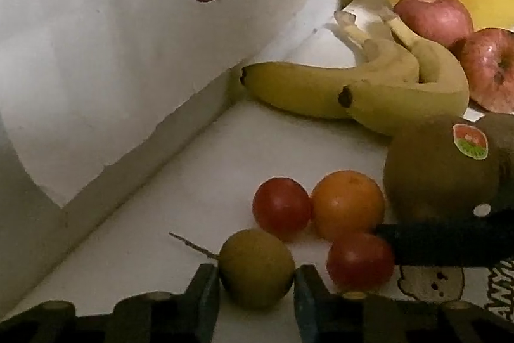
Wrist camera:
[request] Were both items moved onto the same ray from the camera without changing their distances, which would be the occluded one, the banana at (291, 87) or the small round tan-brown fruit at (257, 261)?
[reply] the banana
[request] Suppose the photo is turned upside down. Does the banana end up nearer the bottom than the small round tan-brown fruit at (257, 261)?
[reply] yes
